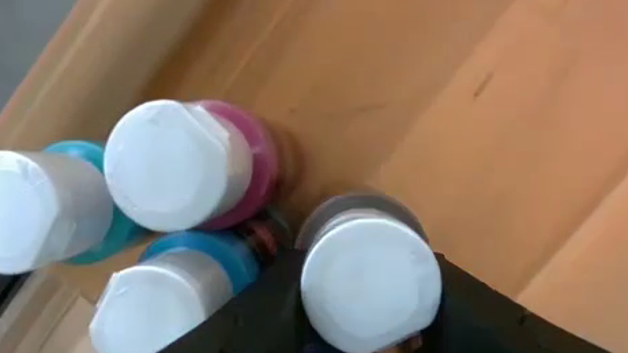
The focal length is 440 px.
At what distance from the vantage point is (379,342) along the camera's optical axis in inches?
3.23

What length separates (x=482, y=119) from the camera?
175mm

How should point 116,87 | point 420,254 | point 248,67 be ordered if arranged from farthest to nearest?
point 248,67
point 116,87
point 420,254

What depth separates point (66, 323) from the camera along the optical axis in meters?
0.198

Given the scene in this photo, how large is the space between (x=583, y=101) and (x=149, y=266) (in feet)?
0.551

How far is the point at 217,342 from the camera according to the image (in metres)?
0.063

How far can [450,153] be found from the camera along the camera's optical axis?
0.581ft

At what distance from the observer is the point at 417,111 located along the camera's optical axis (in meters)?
0.178

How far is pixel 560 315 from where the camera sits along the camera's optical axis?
0.174 meters

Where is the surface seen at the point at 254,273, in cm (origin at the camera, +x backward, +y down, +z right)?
(-10.6, 2.3, -1.4)

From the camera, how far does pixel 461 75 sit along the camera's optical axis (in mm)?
176

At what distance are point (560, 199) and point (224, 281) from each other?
14.1cm

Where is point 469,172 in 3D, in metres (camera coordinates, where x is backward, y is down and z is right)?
(-0.177, -0.001, 0.062)

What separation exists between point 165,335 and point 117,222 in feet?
0.107

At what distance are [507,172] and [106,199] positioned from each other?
5.69 inches

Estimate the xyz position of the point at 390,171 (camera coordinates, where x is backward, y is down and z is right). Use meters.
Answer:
(-0.180, -0.002, 0.031)

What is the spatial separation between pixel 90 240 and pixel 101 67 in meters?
0.077

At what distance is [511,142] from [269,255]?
11.2 cm

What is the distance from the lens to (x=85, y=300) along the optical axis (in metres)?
0.196

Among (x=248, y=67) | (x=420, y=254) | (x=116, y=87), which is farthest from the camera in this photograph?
(x=248, y=67)

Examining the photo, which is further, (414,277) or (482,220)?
(482,220)

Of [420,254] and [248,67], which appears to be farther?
[248,67]

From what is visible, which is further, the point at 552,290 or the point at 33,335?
the point at 33,335
